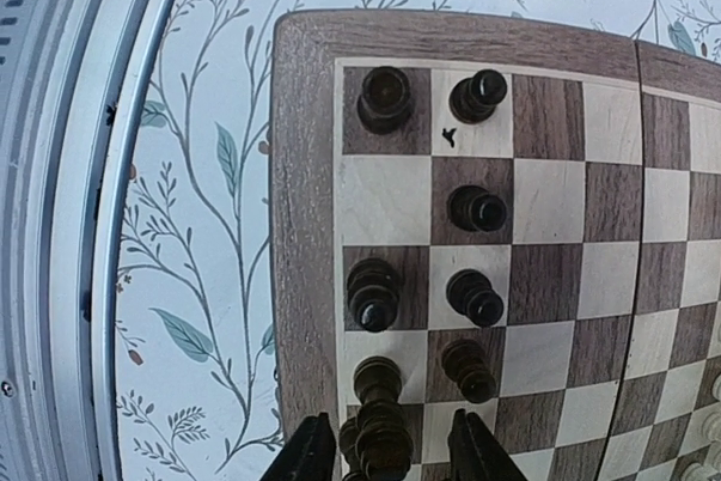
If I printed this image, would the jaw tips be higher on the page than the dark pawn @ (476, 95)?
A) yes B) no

B)

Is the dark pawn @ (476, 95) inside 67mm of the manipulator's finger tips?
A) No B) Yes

A)

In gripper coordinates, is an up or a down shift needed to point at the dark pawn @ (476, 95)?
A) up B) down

A)

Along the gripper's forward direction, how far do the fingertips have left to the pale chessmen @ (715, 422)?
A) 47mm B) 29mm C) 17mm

B)

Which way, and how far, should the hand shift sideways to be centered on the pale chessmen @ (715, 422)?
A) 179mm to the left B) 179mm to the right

B)

